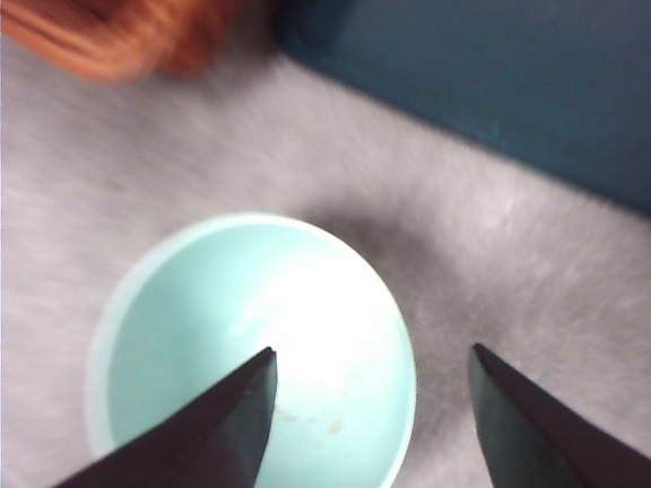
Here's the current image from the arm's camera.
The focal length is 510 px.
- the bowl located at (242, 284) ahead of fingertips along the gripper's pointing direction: 96mm.
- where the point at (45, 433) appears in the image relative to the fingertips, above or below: Below.
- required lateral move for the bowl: Left.
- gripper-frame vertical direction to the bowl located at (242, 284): Down.
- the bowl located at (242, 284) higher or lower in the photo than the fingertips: Higher.
